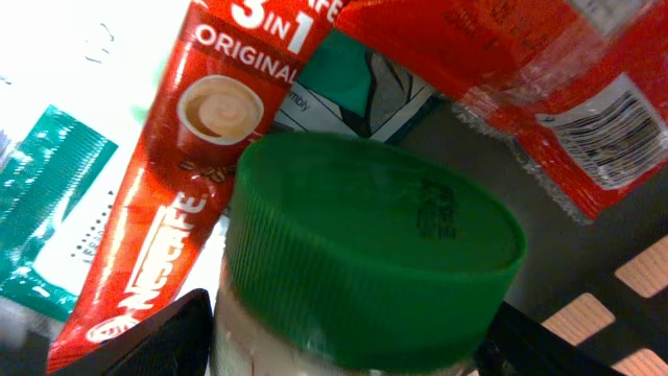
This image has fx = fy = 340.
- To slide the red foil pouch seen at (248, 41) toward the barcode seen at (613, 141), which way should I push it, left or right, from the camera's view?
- right
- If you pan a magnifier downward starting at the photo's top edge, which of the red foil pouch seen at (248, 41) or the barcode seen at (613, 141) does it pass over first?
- the red foil pouch
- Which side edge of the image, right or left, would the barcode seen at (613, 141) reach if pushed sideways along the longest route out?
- left
